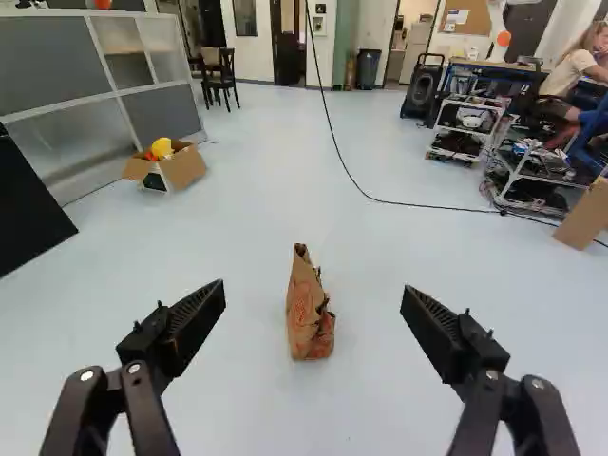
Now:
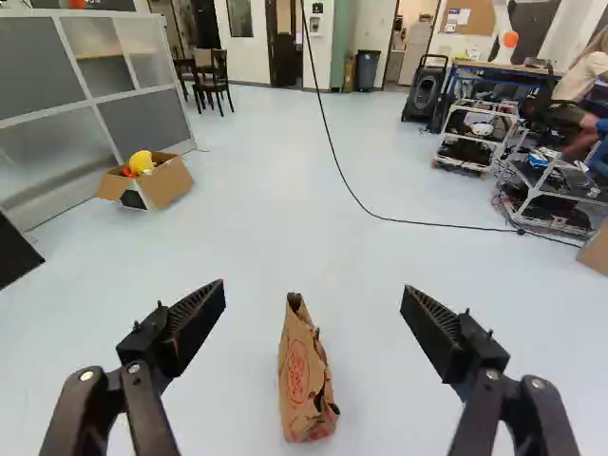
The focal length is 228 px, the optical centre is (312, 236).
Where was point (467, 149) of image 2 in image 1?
[460, 141]
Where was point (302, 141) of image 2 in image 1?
[305, 134]
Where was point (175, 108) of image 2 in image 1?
[188, 102]
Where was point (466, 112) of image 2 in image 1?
[459, 106]
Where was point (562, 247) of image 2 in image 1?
[540, 226]
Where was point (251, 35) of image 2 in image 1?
[255, 34]
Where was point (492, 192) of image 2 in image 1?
[480, 179]
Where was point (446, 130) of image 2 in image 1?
[438, 123]
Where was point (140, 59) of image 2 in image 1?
[158, 56]
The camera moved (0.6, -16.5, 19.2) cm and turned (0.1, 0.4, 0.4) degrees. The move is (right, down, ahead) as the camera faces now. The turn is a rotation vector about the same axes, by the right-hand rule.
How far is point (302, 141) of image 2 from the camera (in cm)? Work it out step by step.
Same point in image 1: (305, 134)
Lens distortion: small
With the camera's turn undone = (305, 134) rotated by (-0.1, -0.4, -0.4) degrees = (303, 135)
Parallax in y = 135 - 141 = -6 px, too small to triangulate
Depth ≈ 314.1 cm
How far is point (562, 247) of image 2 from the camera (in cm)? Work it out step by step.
Same point in image 1: (540, 226)
Lens distortion: too large to triangulate
Depth ≈ 152.8 cm
